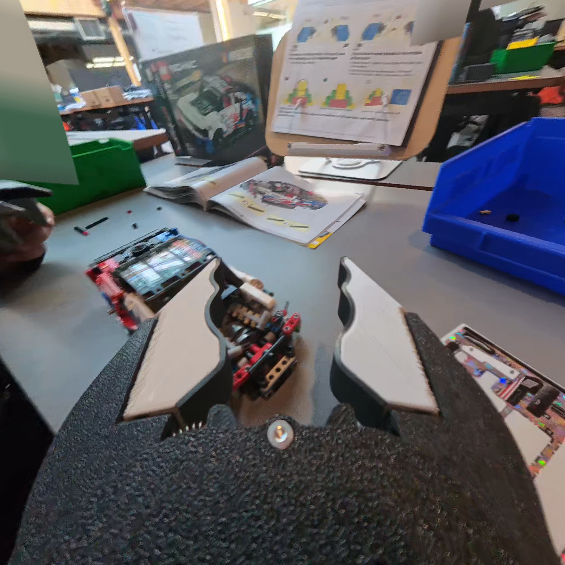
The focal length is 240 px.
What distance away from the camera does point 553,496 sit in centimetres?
13.5

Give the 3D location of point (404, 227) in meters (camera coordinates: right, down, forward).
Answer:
(0.186, -0.085, 0.363)

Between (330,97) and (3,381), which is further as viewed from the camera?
(330,97)

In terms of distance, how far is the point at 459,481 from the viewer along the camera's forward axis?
4.8 cm

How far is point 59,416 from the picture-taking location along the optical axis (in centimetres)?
19.9

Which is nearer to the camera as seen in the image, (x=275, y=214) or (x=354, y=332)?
(x=354, y=332)

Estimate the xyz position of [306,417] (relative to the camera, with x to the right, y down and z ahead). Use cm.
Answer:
(1.8, 10.2, 18.0)

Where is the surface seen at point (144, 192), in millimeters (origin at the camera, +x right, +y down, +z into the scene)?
(-356, -232, 613)

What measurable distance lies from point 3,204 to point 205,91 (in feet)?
1.888

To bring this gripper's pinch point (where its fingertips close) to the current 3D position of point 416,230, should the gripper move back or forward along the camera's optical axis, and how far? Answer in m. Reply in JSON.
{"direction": "forward", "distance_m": 0.201}

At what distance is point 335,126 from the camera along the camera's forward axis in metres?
0.473

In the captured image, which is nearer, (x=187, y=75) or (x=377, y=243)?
(x=377, y=243)

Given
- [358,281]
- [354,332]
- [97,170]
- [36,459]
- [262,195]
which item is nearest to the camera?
[354,332]

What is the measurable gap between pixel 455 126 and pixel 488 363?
207.6cm

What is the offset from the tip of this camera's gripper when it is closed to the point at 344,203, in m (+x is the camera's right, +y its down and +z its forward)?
(0.115, -0.132, 0.287)

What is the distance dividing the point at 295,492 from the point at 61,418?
254 mm

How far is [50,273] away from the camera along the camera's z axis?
1.201 feet

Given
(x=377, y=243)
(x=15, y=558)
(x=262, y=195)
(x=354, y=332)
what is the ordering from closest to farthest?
(x=15, y=558), (x=354, y=332), (x=377, y=243), (x=262, y=195)

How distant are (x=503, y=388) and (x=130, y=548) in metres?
0.242

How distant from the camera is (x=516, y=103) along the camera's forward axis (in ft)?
3.758

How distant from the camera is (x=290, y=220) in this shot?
41.4cm

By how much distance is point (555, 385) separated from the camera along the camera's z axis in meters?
0.178

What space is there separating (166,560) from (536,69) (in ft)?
7.245

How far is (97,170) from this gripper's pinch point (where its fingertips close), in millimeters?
655

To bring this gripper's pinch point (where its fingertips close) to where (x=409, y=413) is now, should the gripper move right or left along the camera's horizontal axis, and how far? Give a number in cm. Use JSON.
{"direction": "right", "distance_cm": 3.3}

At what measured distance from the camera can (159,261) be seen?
23.1 cm

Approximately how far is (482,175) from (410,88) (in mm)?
213
